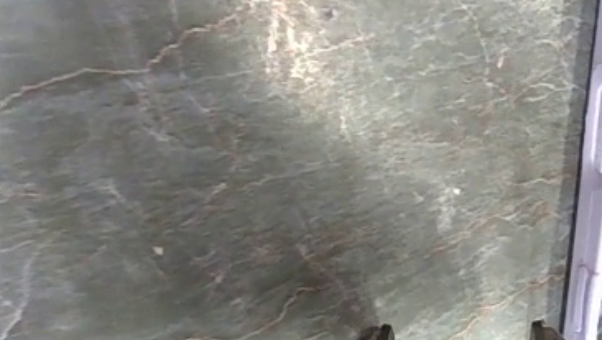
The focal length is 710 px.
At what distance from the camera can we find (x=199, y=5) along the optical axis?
0.395 feet

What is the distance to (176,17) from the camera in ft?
0.394

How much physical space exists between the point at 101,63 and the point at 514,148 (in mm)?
79

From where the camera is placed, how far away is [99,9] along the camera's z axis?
11.7 centimetres

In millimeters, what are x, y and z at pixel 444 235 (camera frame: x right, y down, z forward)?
(30, 14, 147)

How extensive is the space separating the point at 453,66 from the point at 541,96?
0.074 ft

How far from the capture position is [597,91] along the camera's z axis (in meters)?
0.145

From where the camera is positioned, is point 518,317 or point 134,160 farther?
point 518,317

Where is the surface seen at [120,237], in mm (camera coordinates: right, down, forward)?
(-29, 12, 128)

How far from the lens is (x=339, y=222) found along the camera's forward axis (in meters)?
0.139

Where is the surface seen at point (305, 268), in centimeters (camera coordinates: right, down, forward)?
(0.1, 1.9, 14.0)

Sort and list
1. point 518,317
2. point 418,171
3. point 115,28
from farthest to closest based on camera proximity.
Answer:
point 518,317, point 418,171, point 115,28

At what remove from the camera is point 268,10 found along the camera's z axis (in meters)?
0.123

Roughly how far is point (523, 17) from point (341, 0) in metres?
0.037

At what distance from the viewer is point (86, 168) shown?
12.3cm

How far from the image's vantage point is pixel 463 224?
5.82 inches

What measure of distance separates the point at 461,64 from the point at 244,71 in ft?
0.134

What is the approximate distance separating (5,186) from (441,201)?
0.076m

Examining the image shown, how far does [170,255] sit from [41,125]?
29 millimetres

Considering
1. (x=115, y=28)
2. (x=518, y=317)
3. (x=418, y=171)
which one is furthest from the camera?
(x=518, y=317)

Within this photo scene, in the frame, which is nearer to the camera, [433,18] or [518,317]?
[433,18]

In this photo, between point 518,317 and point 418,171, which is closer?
point 418,171

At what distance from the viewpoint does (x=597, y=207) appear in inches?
6.03
